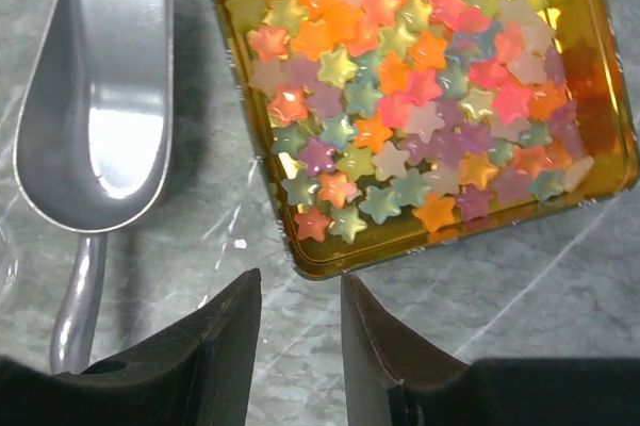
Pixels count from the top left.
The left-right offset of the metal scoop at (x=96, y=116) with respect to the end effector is 124 mm left.
